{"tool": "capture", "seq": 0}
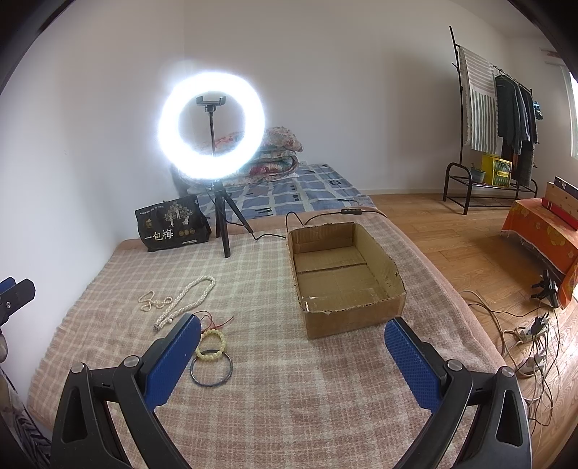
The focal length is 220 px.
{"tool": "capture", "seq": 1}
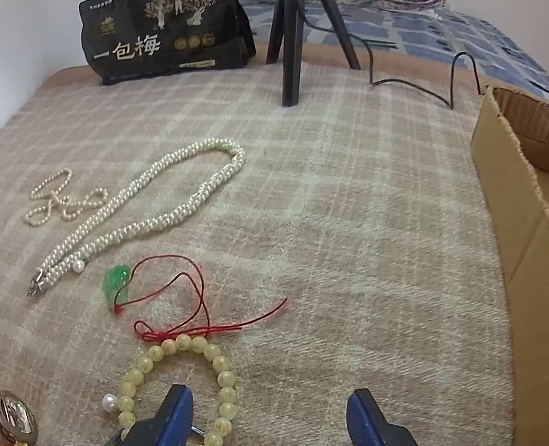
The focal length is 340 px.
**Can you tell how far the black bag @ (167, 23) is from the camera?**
about 376 mm

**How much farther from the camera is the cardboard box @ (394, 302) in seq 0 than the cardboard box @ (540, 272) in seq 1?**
178 mm

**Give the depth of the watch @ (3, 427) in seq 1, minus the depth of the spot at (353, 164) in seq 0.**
-1600 mm

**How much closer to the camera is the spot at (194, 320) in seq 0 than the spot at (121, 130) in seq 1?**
214 mm

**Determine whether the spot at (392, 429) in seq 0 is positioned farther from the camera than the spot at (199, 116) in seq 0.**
no

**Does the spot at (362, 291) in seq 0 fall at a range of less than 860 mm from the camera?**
yes

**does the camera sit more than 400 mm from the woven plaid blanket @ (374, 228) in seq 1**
no

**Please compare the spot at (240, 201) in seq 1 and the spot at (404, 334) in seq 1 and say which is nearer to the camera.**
the spot at (404, 334) in seq 1

